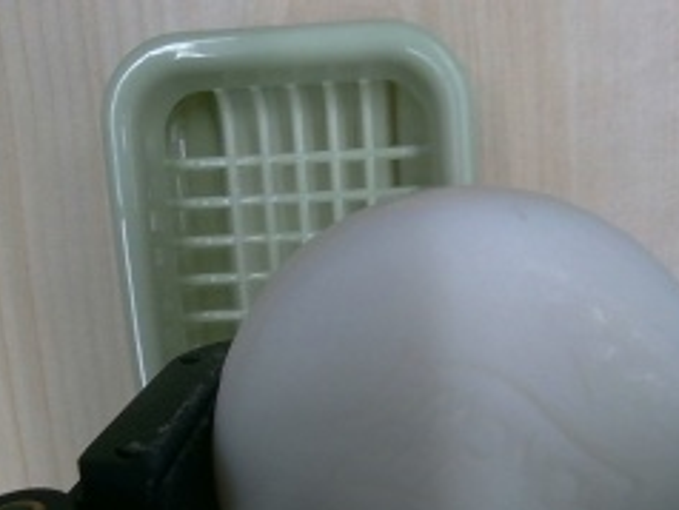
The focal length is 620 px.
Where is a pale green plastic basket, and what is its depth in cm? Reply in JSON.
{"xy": [278, 126], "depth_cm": 15.3}
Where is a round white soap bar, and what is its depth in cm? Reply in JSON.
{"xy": [475, 437], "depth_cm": 6.6}
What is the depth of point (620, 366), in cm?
6.7
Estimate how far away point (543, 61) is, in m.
0.16
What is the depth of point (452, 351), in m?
0.07
